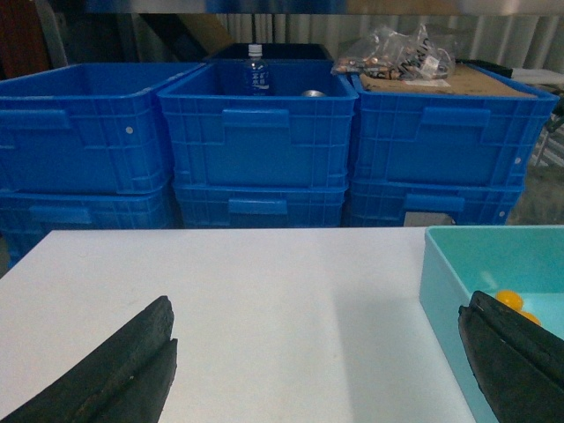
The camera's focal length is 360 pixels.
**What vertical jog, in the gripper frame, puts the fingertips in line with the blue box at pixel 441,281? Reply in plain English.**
Move 18.0cm down.

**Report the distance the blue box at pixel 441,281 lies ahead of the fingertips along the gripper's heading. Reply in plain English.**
21.9cm along the approach axis.

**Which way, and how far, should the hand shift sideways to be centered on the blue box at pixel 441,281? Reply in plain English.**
From here, 15.4cm right.

